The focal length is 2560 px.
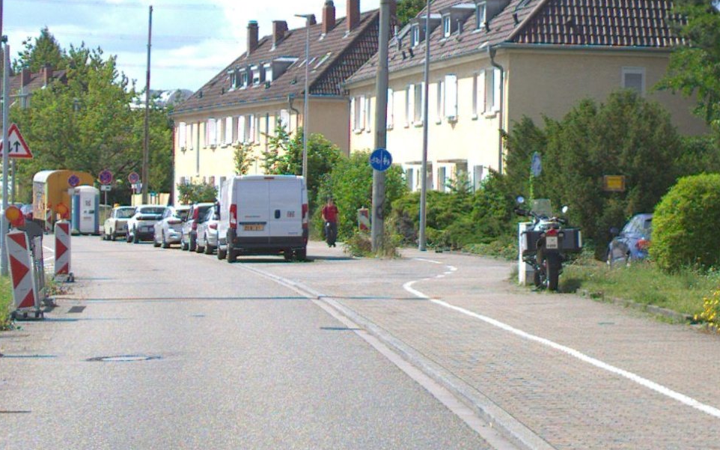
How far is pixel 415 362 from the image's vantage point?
937 inches

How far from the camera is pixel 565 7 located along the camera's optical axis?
77457 mm

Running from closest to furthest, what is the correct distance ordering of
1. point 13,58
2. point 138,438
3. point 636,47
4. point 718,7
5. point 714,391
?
point 138,438, point 714,391, point 13,58, point 718,7, point 636,47

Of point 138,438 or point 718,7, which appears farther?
point 718,7

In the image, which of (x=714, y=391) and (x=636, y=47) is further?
(x=636, y=47)

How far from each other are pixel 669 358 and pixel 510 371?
8.28ft

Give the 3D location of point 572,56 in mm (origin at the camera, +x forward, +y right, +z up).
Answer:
(76917, 6345, 5007)

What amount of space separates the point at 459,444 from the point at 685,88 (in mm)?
62193

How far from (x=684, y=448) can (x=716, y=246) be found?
27195 mm

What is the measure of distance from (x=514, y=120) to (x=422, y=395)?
5946cm

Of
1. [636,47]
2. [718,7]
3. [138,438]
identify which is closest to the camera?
[138,438]

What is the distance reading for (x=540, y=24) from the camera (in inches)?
3025

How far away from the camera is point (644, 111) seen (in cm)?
6643

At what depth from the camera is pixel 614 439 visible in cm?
1626

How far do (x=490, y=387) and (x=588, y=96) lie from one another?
188ft

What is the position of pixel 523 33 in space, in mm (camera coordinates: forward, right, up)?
(78074, 4972, 5788)

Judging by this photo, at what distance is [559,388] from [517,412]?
7.41ft

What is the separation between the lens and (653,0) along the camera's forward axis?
7800cm

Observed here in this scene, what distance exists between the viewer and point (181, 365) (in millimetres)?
22942

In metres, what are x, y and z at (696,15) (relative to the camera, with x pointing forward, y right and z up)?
(78.02, 10.21, 6.30)

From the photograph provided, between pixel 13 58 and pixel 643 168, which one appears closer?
pixel 13 58

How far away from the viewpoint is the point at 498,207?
7358 cm

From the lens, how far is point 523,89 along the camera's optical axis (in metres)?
77.5
